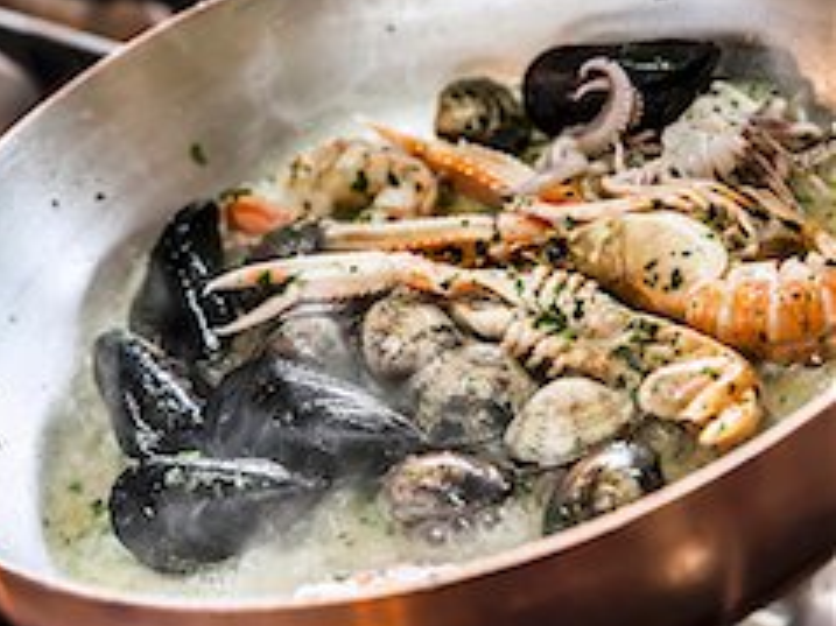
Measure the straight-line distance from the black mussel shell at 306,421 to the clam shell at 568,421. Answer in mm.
76 mm
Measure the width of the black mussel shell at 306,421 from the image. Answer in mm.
29 mm
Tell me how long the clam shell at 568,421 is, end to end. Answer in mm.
36 mm
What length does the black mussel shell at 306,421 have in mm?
61 mm
